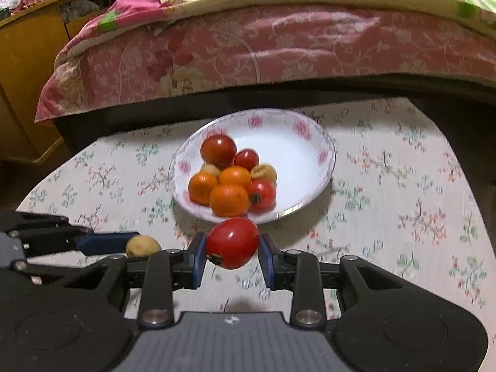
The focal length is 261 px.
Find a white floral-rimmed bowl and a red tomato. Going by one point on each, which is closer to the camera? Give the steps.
White floral-rimmed bowl: pixel (303, 145), depth ≈ 30.2 cm
Red tomato: pixel (232, 242), depth ≈ 13.2 cm
Comparison: 13.2 < 30.2
Closer: red tomato
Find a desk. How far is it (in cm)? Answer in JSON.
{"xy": [405, 187], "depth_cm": 23.7}
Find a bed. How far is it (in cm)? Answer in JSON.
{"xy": [281, 50], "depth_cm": 30.6}
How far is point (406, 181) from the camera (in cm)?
24.2
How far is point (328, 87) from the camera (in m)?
0.326
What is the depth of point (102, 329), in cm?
4.6
